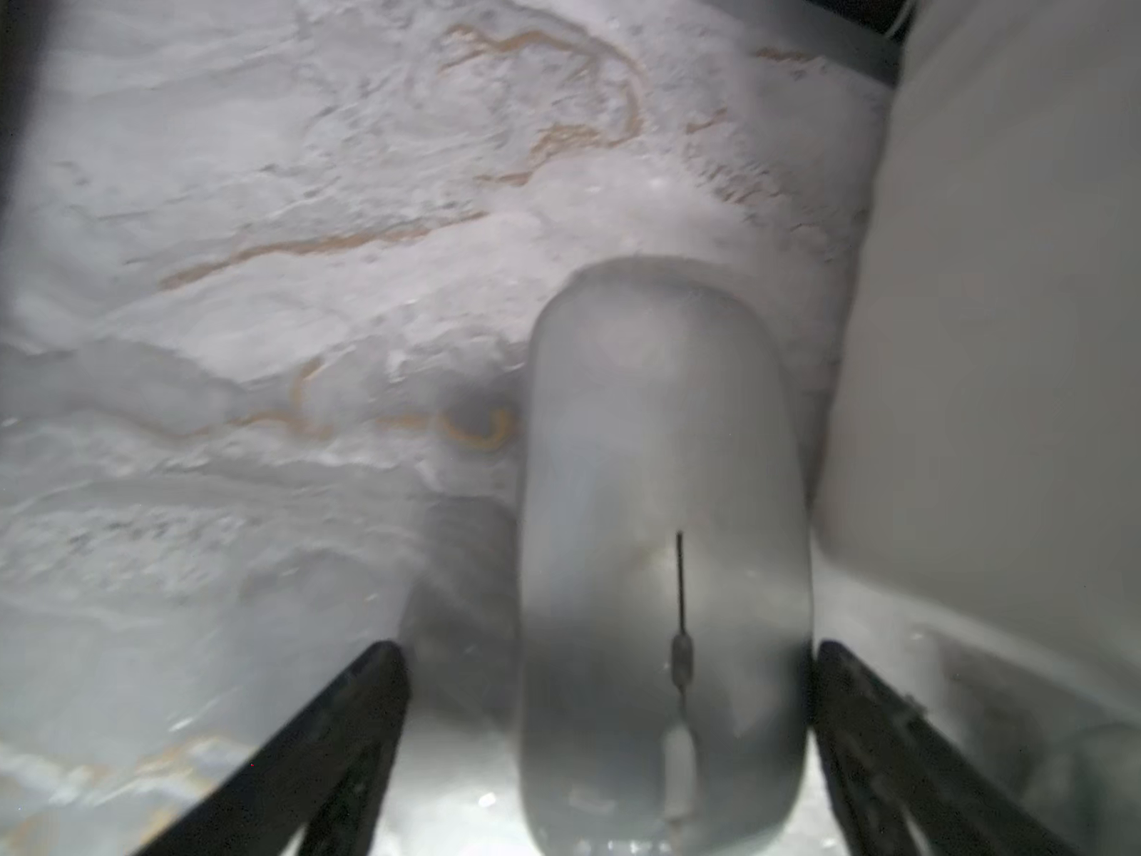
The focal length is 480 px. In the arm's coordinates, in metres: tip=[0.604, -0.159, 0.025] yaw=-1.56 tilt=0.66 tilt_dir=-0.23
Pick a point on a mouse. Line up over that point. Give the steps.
Mouse: pixel (664, 557)
Where the gripper would land: (612, 684)
Error right in the picture ≈ 0.006 m
Error up in the picture ≈ 0.024 m
Picture right, in the arm's axes = (cos(yaw), sin(yaw)) = (cos(-1.56), sin(-1.56)) = (0.011, -1.000)
Picture up, in the arm's axes = (-sin(yaw), cos(yaw)) = (1.000, 0.011)
Move = error right * picture right + error up * picture up = 0.006 * (0.011, -1.000) + 0.024 * (1.000, 0.011) = (0.024, -0.006) m
New position = tip + move = (0.604, -0.159) + (0.024, -0.006) = (0.628, -0.165) m
Distance to move = sqrt(0.024^2 + (-0.006)^2) = 0.025 m
Lined up before moving (within 0.02 m)? 0.025 >= 0.02, so no
